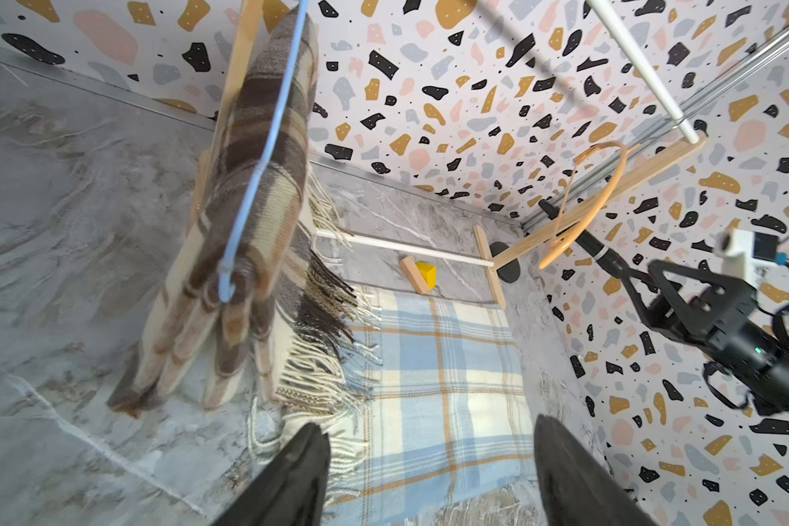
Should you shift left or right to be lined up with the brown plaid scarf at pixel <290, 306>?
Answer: Left
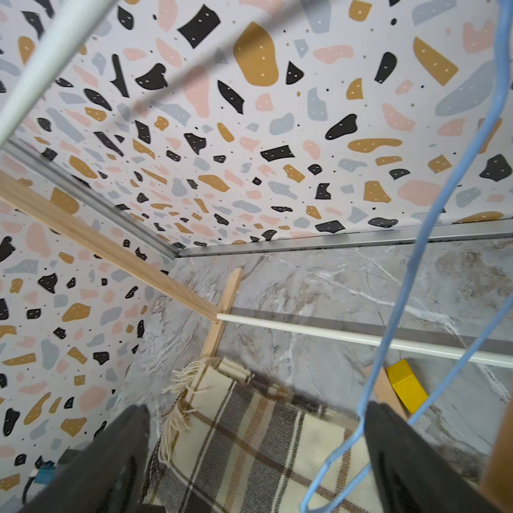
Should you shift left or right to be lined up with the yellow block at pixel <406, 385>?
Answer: Right
